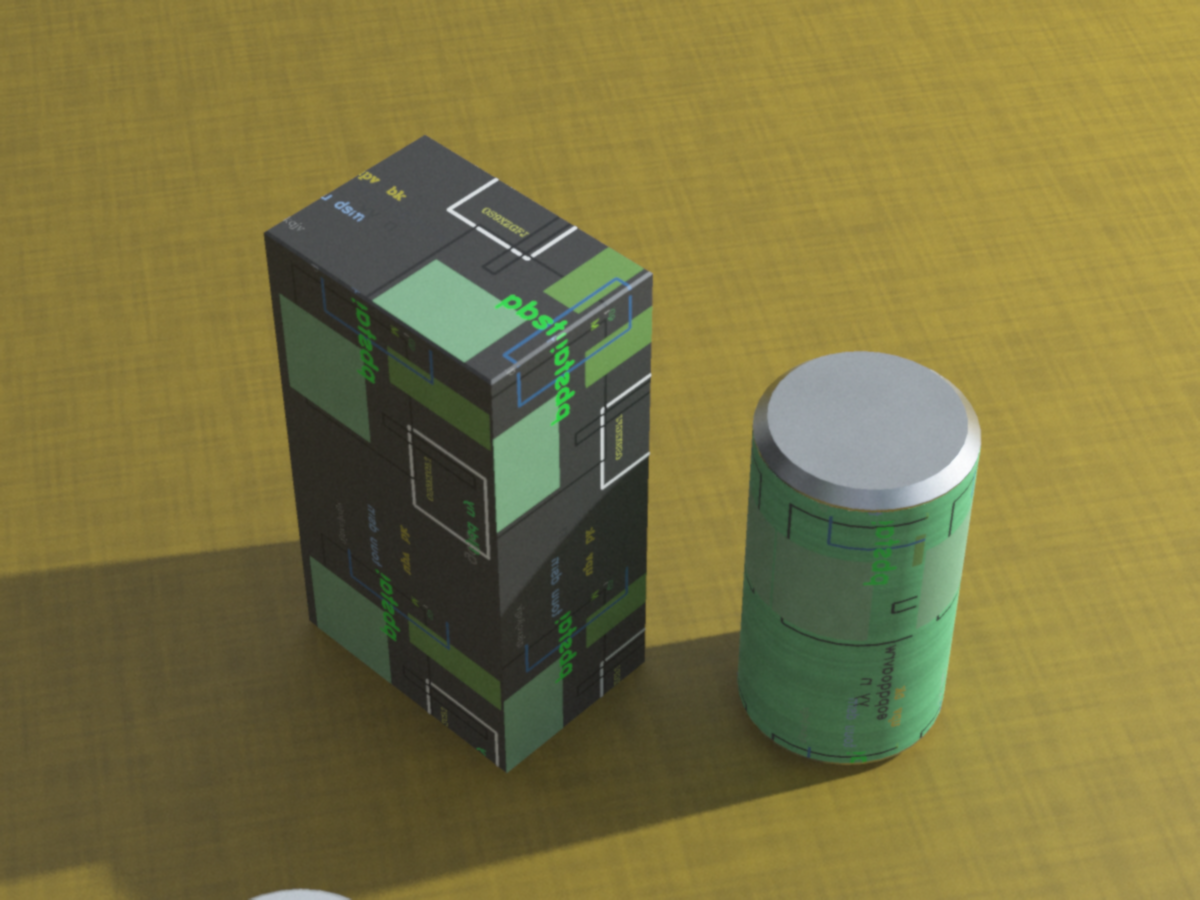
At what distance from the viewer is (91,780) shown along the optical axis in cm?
78.8

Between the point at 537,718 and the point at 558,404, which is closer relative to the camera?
the point at 558,404

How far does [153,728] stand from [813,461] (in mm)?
237

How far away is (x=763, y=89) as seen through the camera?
1048mm

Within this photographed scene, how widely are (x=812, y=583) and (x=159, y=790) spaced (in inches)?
8.51

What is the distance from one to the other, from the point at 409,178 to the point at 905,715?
0.224 metres

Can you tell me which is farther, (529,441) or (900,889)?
(900,889)

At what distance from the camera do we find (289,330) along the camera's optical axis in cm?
73.9

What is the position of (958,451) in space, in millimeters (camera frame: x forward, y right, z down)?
(719, 102, 0)

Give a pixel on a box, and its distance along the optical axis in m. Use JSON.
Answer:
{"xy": [467, 442], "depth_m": 0.699}

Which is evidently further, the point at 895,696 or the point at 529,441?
the point at 895,696

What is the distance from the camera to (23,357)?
3.048 ft

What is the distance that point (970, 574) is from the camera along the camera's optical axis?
2.794 ft

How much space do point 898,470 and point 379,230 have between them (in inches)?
6.40

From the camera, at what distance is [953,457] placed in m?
0.718

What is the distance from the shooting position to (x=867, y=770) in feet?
2.597

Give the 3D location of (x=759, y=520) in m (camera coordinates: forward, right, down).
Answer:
(0.741, 0.047, 0.021)

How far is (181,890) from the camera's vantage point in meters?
0.759
